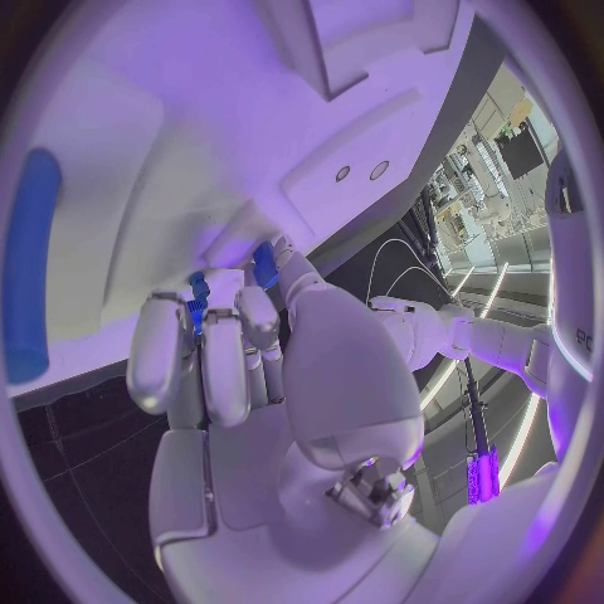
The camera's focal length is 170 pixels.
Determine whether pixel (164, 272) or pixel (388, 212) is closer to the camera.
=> Pixel (164, 272)
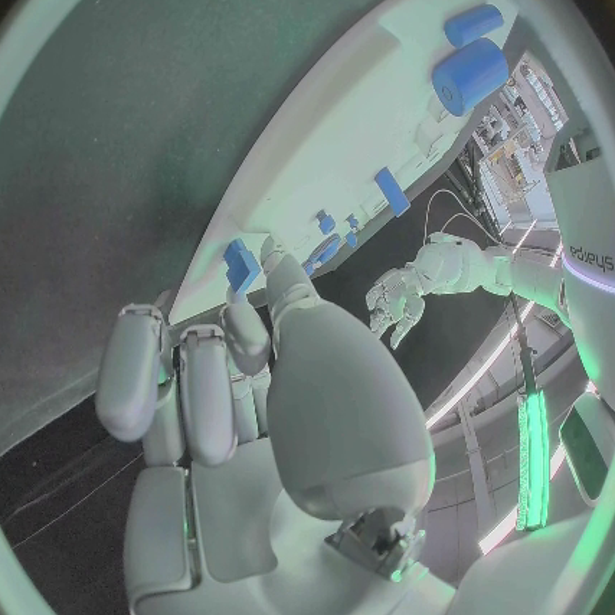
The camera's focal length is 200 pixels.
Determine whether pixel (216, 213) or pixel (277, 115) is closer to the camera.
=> Pixel (277, 115)
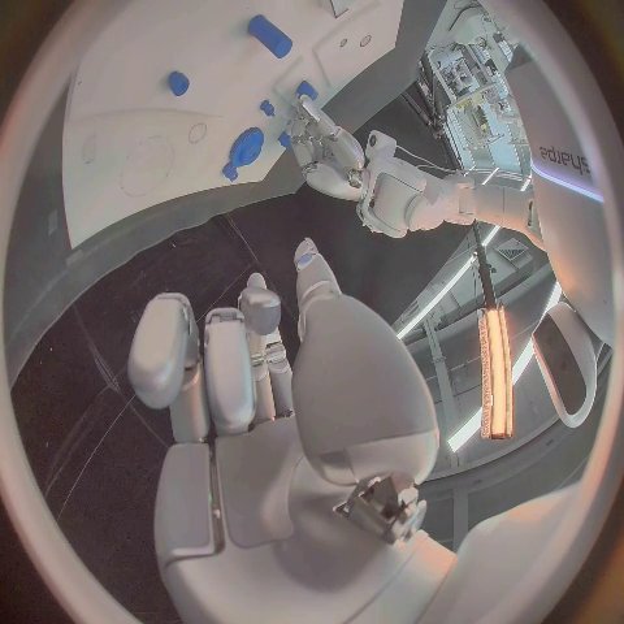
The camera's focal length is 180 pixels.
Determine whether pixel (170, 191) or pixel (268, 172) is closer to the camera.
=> Pixel (170, 191)
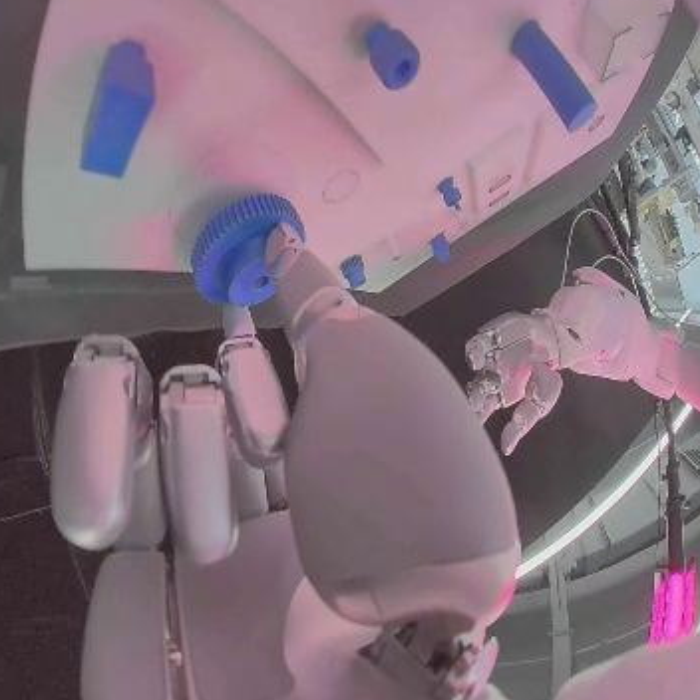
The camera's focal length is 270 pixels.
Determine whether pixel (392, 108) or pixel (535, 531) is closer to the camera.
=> Pixel (392, 108)
